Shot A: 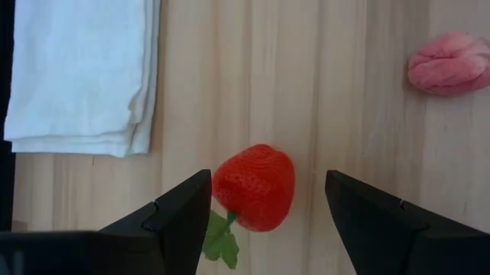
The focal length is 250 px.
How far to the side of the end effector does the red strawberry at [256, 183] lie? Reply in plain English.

Something like 0.6 centimeters left.

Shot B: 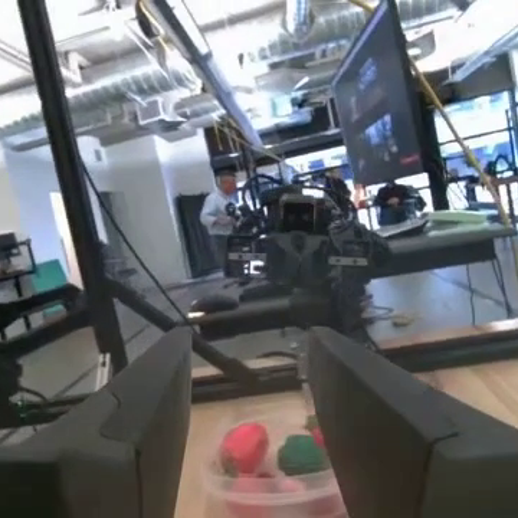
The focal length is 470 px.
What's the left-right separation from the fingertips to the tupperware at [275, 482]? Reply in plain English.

Looks like 5.1 centimeters right.

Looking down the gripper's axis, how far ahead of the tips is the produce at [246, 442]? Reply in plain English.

29.4 centimeters more.

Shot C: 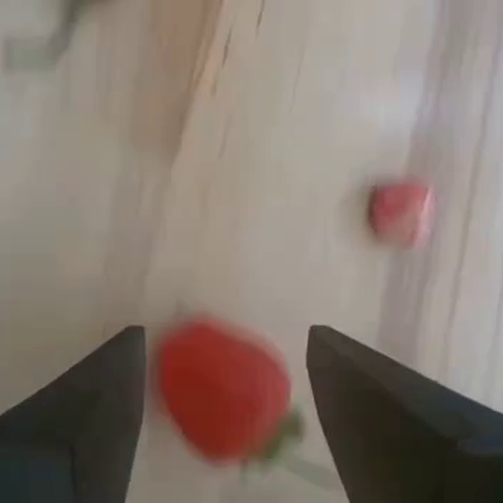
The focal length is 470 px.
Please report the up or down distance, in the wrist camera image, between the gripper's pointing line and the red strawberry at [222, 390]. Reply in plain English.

Should be 2.8 centimeters down.

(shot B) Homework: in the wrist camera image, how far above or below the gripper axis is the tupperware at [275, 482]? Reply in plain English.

It's 29.8 centimeters down.

